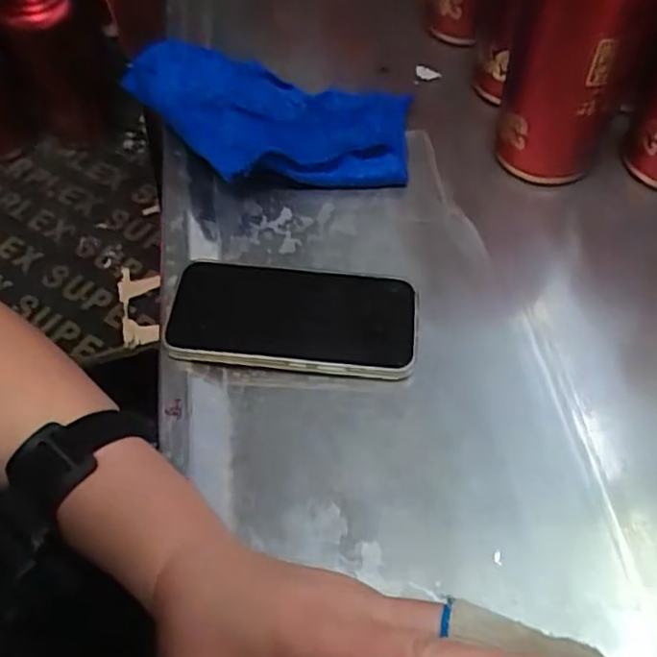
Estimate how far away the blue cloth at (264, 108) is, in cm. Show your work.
Edges: (123, 87), (406, 155)
Real span parallel to the image plane ≈ 22.9 cm
Apparent span = √((406 - 123)² + (155 - 87)²) = 291 px
Focal length ≈ 650 px
Distance from the camera = focal length × real span / apparent span = 650 × 22.9 / 291 = 51.2 cm
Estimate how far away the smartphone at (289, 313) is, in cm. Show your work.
Edges: (171, 309), (416, 332)
Real span parallel to the image plane ≈ 15.8 cm
Apparent span = √((416 - 171)² + (332 - 309)²) = 246 px
Distance from the camera = focal length × real span / apparent span = 650 × 15.8 / 246 = 41.7 cm
